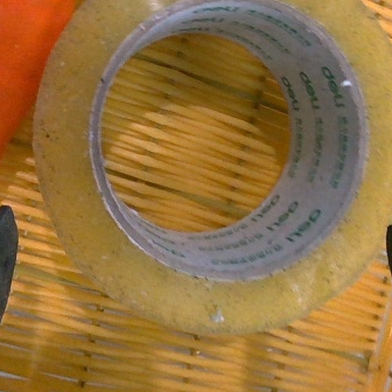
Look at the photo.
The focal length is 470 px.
the tape at x=216, y=291 in-plane TCP correction (millimeters; positive means right and up): (+7, -32)
approach-axis distance from the fingertips to the tape at x=216, y=291 (millimeters): 10
